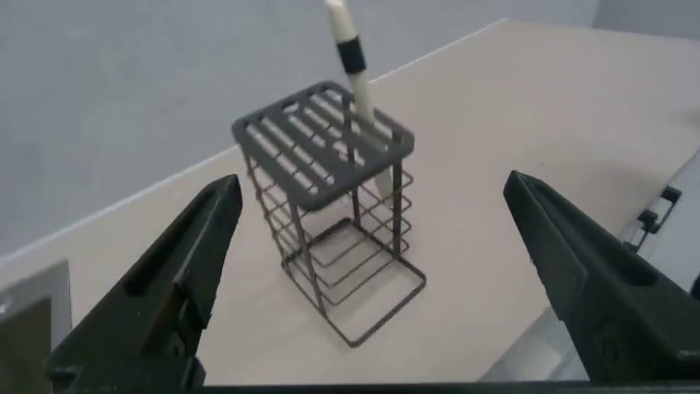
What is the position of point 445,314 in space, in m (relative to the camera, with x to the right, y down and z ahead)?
(0.098, 0.113, 0.358)

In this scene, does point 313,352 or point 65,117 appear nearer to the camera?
point 313,352

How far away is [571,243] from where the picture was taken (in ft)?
0.300

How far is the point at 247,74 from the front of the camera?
679 mm

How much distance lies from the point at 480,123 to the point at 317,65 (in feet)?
1.146

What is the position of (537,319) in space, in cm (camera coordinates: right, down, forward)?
(18.8, 11.6, 35.2)

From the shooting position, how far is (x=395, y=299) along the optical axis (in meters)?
0.373

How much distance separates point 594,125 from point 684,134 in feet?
0.441

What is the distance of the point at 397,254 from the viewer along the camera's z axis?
1.335 ft

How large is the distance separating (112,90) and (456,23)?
2.466 ft

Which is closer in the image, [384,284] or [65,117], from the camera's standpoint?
[384,284]

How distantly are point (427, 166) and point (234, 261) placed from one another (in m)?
0.307

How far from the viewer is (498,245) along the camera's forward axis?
42.0cm

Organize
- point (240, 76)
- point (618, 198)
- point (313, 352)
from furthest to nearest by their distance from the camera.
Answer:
point (240, 76) > point (618, 198) > point (313, 352)

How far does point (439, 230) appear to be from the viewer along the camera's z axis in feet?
1.451

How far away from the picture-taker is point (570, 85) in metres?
0.729

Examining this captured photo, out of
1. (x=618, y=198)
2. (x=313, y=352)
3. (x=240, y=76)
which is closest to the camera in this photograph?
(x=313, y=352)

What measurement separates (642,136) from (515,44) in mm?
418

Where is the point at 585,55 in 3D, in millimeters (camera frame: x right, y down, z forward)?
(556, -347, 824)

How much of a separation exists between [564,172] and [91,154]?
30.66 inches

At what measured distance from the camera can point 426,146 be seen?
0.588 metres

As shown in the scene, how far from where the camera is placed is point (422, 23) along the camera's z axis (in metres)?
0.808

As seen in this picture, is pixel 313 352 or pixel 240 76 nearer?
pixel 313 352
